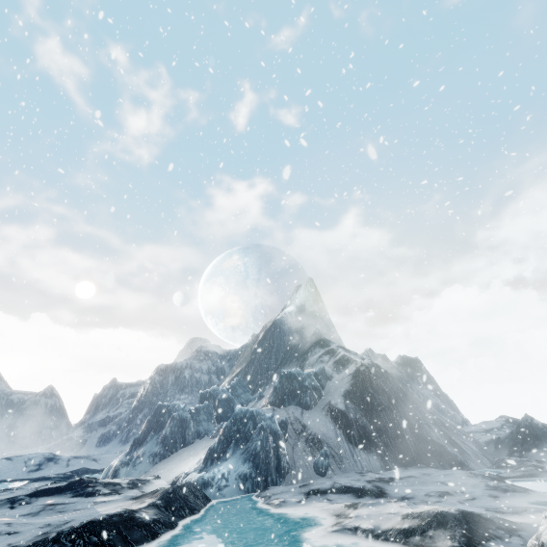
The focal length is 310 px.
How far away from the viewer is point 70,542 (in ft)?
34.8

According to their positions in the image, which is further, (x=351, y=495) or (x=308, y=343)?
(x=308, y=343)

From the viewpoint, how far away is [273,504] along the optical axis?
54.2 feet

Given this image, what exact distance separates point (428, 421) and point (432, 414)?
7.90 ft

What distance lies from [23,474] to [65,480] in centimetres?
1669

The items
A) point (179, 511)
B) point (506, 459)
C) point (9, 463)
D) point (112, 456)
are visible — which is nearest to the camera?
point (179, 511)

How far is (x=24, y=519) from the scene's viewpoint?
15.8m

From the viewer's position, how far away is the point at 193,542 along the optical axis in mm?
12297

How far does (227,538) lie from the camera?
12595 millimetres

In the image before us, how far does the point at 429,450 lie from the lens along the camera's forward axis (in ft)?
85.8

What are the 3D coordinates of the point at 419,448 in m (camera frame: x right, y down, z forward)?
(13.00, 16.00, 26.33)

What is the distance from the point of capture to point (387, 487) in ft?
59.7

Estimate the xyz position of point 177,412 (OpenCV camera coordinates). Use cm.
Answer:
(-1150, 1742, 3645)

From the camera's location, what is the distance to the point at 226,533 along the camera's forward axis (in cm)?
1323

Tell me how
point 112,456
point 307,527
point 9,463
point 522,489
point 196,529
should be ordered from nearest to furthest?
point 307,527
point 196,529
point 522,489
point 9,463
point 112,456

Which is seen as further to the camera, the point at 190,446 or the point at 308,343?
the point at 308,343

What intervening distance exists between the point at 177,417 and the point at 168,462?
606 cm

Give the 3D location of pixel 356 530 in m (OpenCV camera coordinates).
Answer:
(3.24, 10.13, 11.33)

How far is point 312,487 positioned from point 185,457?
16.6m

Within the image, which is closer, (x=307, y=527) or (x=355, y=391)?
(x=307, y=527)

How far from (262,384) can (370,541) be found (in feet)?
122

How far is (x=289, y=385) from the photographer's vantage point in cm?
3395

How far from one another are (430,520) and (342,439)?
1725 centimetres
